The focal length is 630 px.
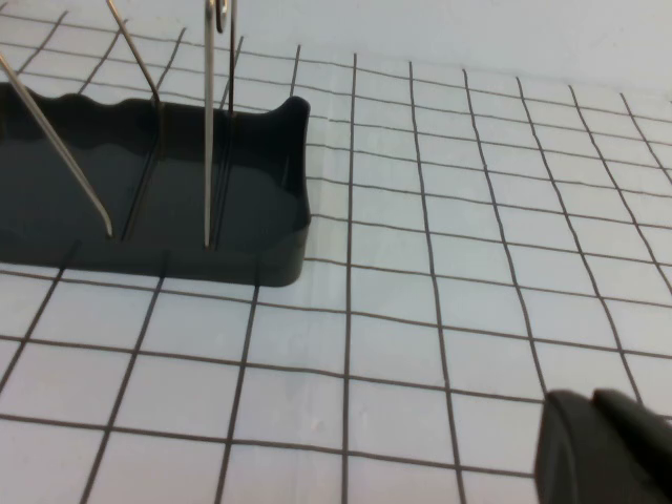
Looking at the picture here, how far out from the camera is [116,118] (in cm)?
41.9

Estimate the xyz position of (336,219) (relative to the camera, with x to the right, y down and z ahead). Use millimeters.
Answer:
(4, -30, 388)

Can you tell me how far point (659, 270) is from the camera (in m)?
0.40

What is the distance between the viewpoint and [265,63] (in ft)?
1.74

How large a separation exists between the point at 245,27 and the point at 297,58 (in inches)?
2.20

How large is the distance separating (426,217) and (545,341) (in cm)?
11.2

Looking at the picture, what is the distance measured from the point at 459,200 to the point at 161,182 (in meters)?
0.20

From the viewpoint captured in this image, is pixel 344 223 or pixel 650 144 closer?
pixel 344 223

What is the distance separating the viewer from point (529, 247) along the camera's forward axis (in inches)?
15.64

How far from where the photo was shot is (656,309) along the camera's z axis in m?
0.37

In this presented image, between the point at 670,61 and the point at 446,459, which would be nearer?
the point at 446,459

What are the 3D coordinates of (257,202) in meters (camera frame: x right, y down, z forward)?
(-0.045, -0.041, 0.388)

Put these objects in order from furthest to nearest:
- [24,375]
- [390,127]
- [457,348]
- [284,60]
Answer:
[284,60], [390,127], [457,348], [24,375]

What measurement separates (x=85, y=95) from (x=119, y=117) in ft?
0.17

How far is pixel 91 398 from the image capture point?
0.885 feet

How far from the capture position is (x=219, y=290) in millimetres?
328

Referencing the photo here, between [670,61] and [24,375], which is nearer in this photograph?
[24,375]

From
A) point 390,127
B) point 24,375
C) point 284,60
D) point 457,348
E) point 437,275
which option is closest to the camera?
point 24,375

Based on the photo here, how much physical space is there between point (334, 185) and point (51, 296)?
0.617ft

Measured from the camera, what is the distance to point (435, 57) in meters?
0.57

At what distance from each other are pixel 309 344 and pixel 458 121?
27.8 centimetres

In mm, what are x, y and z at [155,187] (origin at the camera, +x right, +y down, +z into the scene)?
(-106, -50, 384)

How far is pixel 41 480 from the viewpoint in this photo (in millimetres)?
241
